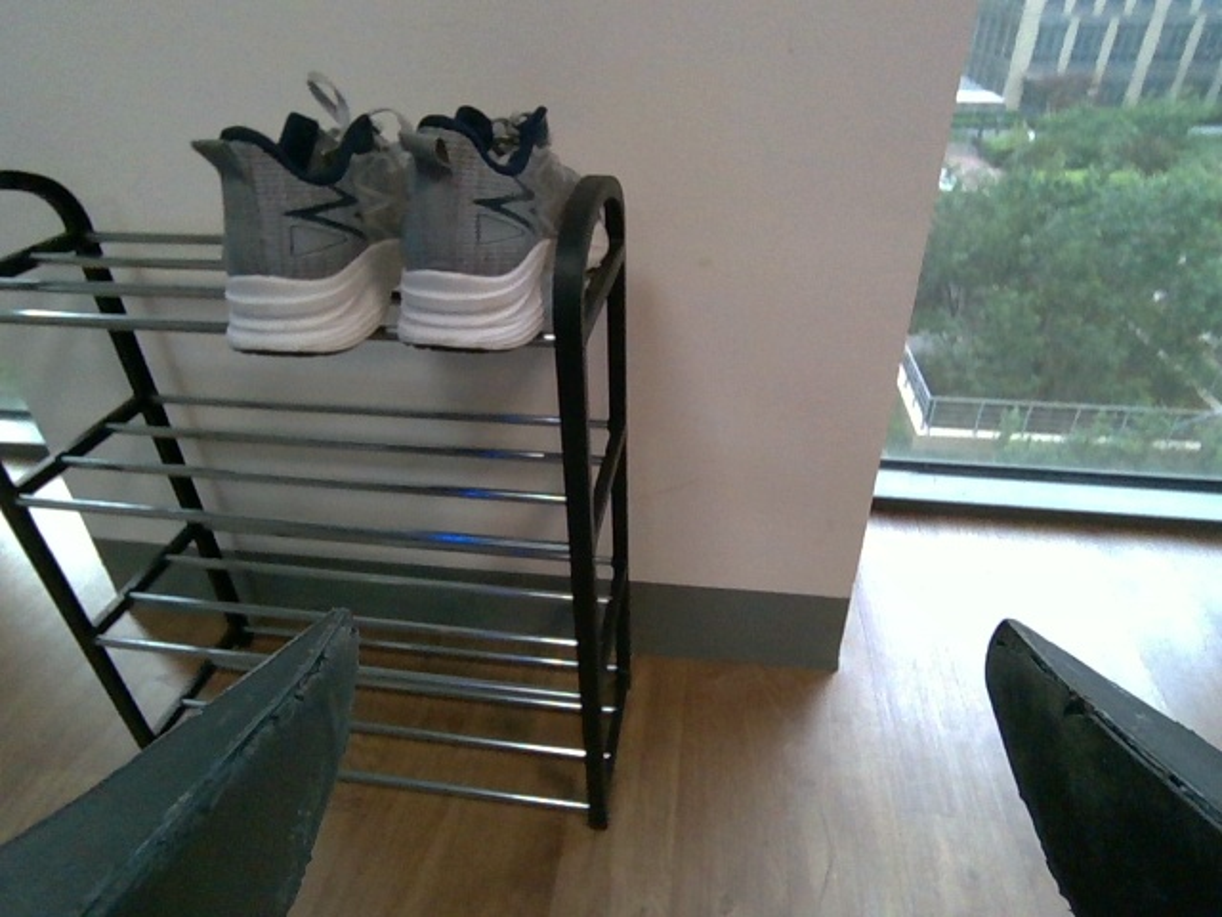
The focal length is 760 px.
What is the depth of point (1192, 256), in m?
0.95
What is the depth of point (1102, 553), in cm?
103.4
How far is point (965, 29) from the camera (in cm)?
48.8
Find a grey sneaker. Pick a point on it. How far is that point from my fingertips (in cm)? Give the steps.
Where the fingertips would meet: at (670, 638), depth ≈ 10.0 cm
Grey sneaker: at (489, 182), depth ≈ 40.4 cm
Ahead = object depth - fingertip depth = 40.4 - 10.0 = 30.4 cm
Right of the fingertips ≈ -7.3 cm
Down from the fingertips ≈ -17.5 cm
Total distance = √(ahead² + right² + down²) = √(30.4² + (-7.3)² + (-17.5)²) = 35.8 cm
